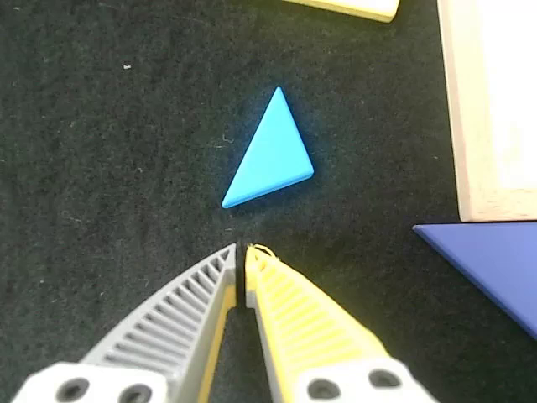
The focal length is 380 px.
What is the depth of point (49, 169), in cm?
14.4
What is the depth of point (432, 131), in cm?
13.6
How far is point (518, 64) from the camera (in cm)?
13.6
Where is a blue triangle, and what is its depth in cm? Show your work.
Pixel: (271, 155)
Endpoints: (248, 146), (311, 176)
Size in the image = √((311 − 248)² + (176 − 146)²) = 70 px
Physical size ≈ 2.4 cm
Distance from the camera = focal length × physical size ÷ size in the image = 380 × 2.4 ÷ 70 = 13.0 cm
